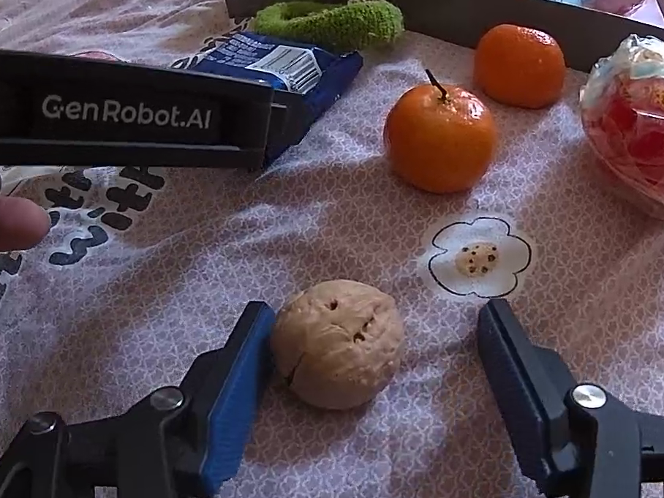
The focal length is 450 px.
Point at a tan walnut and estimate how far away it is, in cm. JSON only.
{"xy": [338, 353], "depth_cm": 9.7}
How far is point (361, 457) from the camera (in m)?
0.096
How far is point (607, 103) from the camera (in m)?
0.132
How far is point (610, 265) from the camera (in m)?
0.129
